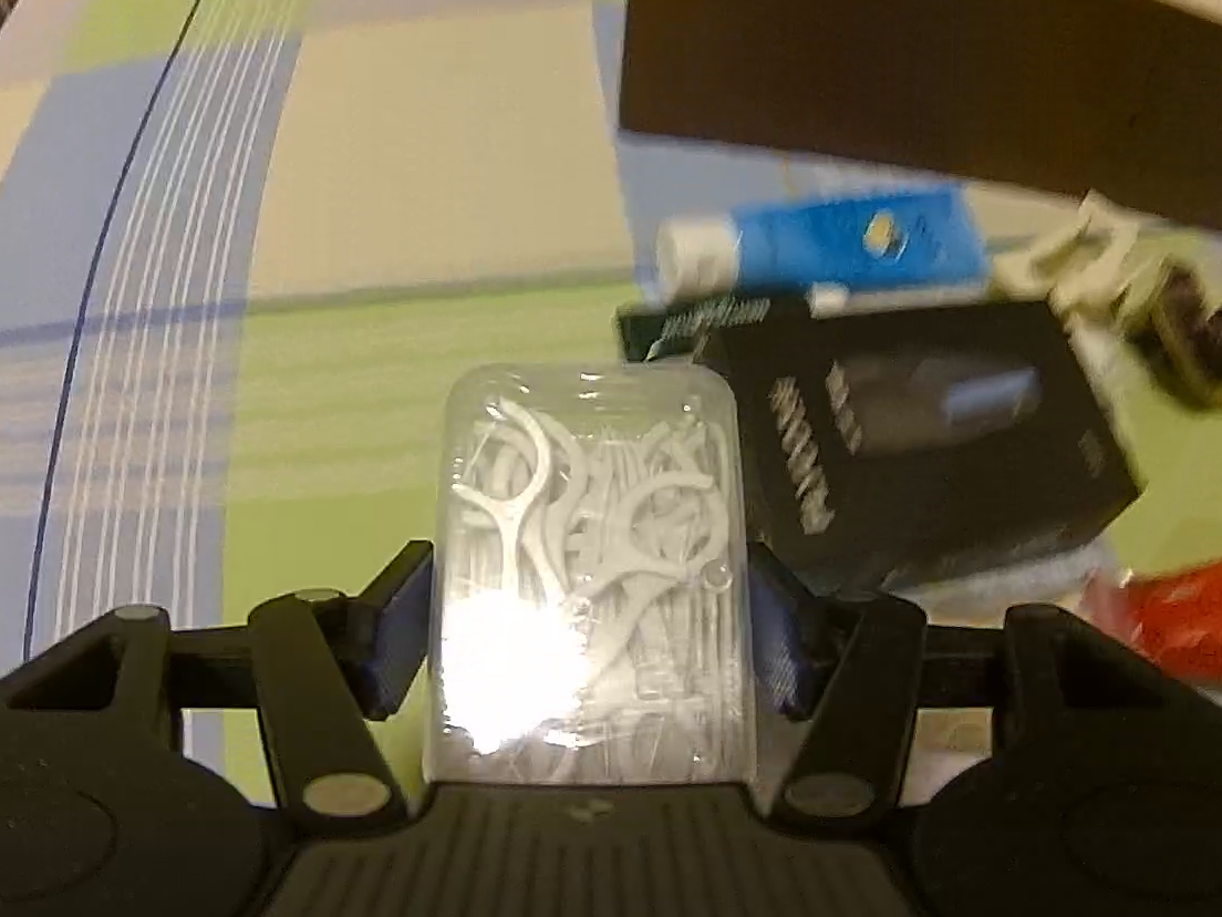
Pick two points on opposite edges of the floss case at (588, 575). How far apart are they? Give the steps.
Real size ~ 5.0 cm
Endpoints: (436, 577), (745, 574)
Apparent size = sqrt((745 - 436)**2 + (577 - 574)**2) = 309 px
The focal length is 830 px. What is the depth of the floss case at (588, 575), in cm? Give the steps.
Depth = focal length * real size / apparent size = 830 * 5.0 / 309 = 13.4 cm
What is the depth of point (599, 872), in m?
0.053
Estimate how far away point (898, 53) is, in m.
0.285
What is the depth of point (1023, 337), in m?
0.240
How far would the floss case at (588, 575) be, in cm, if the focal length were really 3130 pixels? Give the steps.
Depth = focal length * real size / apparent size = 3130 * 5.0 / 309 = 50.6 cm
